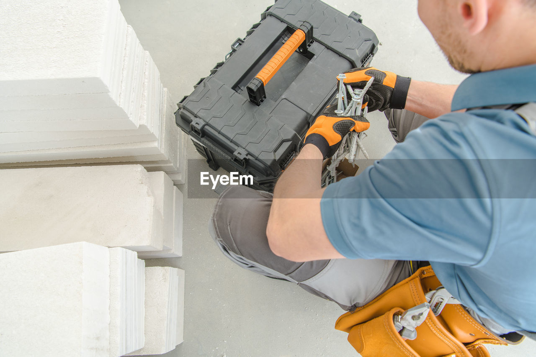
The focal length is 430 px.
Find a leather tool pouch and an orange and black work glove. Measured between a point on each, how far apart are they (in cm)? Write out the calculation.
Leather tool pouch: at (430, 332), depth ≈ 78.6 cm
Orange and black work glove: at (380, 87), depth ≈ 99.9 cm
Offset in the image plane ≈ 49.5 cm
Depth offset = 99.9 - 78.6 = 21.3 cm
Total distance = sqrt(offset in the image plane^2 + depth offset^2) = sqrt(49.5^2 + 21.3^2) = 53.9 cm
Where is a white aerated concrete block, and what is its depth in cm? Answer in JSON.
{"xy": [161, 310], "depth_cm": 104.7}
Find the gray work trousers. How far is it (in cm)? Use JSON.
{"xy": [313, 275], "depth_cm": 86.9}
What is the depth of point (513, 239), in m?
0.56
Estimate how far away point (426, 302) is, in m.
0.79
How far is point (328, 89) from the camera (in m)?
1.04
